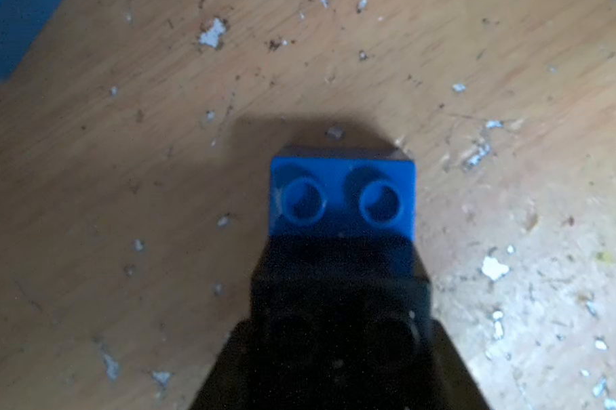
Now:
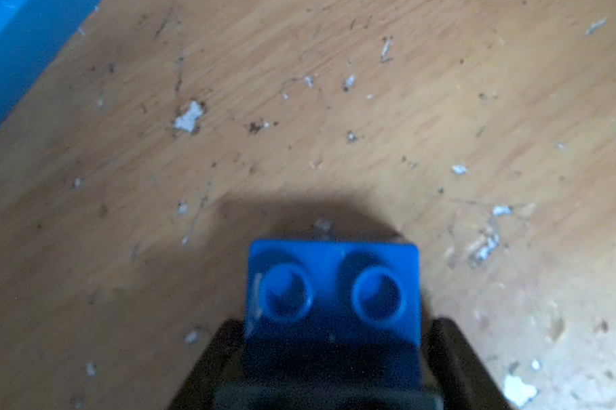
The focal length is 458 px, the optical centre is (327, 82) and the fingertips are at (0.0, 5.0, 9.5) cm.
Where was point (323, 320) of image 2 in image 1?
[335, 222]
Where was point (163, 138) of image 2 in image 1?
[190, 52]
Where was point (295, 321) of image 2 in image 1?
[311, 223]
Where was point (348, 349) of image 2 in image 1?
[356, 244]
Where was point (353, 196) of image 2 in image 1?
[362, 109]
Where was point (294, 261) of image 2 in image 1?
[309, 175]
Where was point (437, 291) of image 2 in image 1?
[432, 190]
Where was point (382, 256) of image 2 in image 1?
[384, 171]
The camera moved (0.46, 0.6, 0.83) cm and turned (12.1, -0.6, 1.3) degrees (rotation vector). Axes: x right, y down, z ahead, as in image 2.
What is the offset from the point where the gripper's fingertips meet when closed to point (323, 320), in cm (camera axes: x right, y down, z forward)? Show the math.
In image 1: (335, 222)
Lens distortion: small
Corrected for the turn = (335, 222) rotated by (-12.1, 0.6, -1.3) degrees = (345, 337)
Shift in x = 345 - 323 = 22 px
Pixels from centre = 345 - 327 = 18 px
Depth = (focal length * move right - pixels from centre * move ahead) / shift = (458 * 0.46 - 18 * 0.83) / 22 = (210.68 - 14.94) / 22 = 195.74 / 22 = 8.9 cm
Right of the camera ~ -0.1 cm
Down from the camera ~ 4.3 cm
Offset = (right, down, depth) - fingertips = (-0.1, 4.3, 8.9) - (0.0, 5.0, 9.5) = (-0.1, -0.7, -0.6) cm
Between the fingers? yes
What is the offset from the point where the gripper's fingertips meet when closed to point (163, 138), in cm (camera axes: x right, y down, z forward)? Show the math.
In image 1: (190, 52)
Lens distortion: small
Corrected for the turn = (190, 52) rotated by (-12.1, 0.6, -1.3) degrees = (194, 152)
Shift in x = 194 - 163 = 31 px
Pixels from centre = 194 - 327 = -133 px
Depth = (focal length * move right - pixels from centre * move ahead) / shift = (458 * 0.46 - (-133) * 0.83) / 31 = (210.68 - (-110.39)) / 31 = 321.07 / 31 = 10.4 cm
Right of the camera = (x - centre x) * depth / focal length = (163 - 327) * 10.4 / 458 = -3.7 cm
Down from the camera = (y - centre y) * depth / focal length = (138 - 82) * 10.4 / 458 = 1.3 cm
Offset = (right, down, depth) - fingertips = (-3.7, 1.3, 10.4) - (0.0, 5.0, 9.5) = (-3.7, -3.7, 0.9) cm
Between the fingers? no
